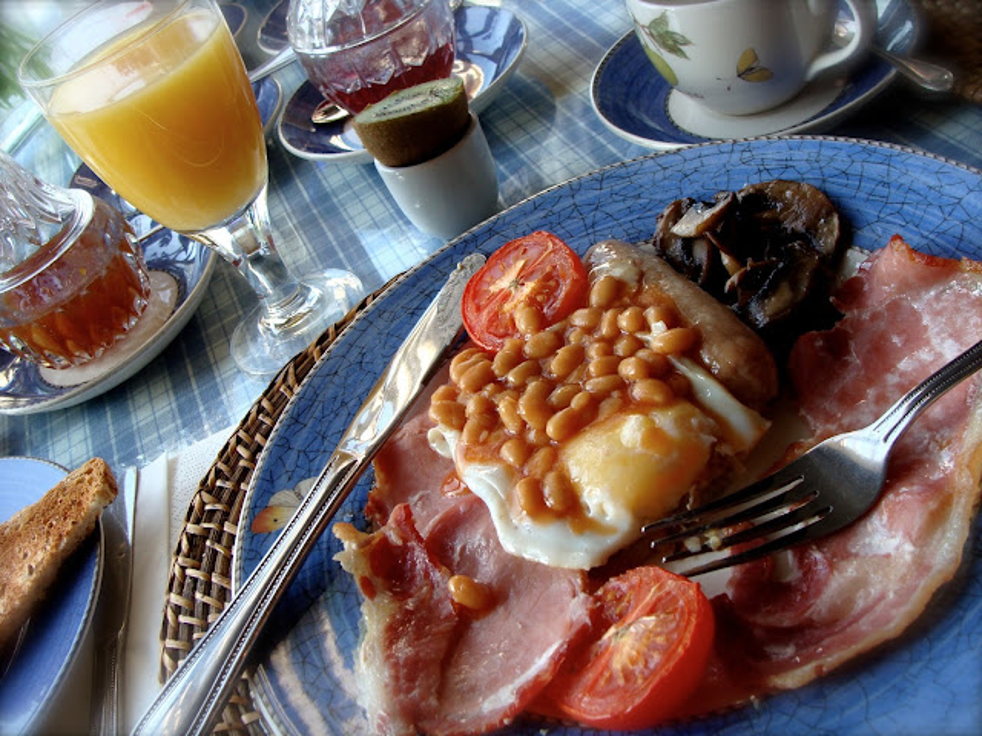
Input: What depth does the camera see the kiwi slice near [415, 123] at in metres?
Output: 0.434 m from the camera.
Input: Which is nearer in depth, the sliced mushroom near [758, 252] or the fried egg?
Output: The fried egg is in front.
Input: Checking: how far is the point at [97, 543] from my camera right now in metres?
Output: Roughly 0.384 m from the viewpoint.
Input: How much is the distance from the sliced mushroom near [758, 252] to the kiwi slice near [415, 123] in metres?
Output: Roughly 0.161 m.
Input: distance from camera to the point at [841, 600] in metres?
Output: I'd say 0.281 m.
